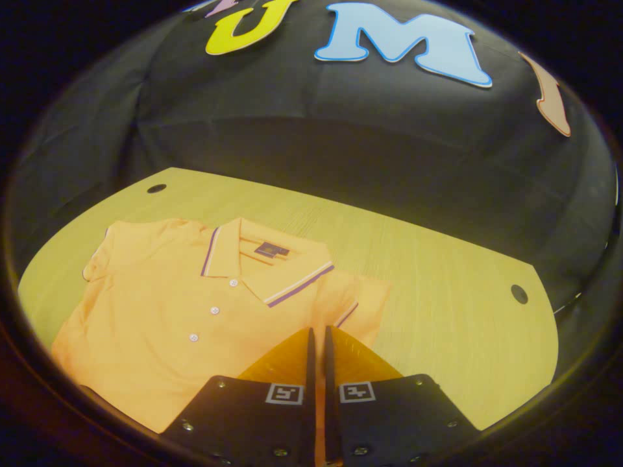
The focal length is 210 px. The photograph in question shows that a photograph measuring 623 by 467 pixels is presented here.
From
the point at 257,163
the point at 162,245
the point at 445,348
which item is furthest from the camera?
the point at 257,163

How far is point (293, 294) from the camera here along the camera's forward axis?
0.219 m

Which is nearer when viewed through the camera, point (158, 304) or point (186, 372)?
point (186, 372)

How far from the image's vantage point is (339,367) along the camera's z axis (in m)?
0.088

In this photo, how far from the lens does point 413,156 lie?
0.328 m

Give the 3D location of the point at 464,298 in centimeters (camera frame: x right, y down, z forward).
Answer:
(21.6, 10.2, 22.0)

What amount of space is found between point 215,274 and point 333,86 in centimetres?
41.4

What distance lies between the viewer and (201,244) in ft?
0.857

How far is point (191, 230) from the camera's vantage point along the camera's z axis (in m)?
0.281

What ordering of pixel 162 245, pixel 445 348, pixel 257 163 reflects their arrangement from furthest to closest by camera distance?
pixel 257 163, pixel 162 245, pixel 445 348

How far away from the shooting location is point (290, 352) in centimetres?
10.5

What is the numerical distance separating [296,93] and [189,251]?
0.387m

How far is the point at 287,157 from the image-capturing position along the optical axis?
42.0 cm

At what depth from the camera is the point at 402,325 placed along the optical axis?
18.8cm

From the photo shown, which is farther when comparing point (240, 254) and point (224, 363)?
point (240, 254)

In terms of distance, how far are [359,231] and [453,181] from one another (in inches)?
8.80

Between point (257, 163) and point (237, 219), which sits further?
point (257, 163)

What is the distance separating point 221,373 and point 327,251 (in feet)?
0.709

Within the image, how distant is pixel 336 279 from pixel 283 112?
38.2cm

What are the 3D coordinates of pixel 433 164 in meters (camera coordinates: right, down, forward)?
(0.228, -0.150, 0.321)

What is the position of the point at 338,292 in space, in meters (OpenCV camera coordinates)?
(0.030, 0.075, 0.220)

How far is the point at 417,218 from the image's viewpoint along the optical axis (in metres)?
0.391

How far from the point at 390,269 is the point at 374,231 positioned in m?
0.101
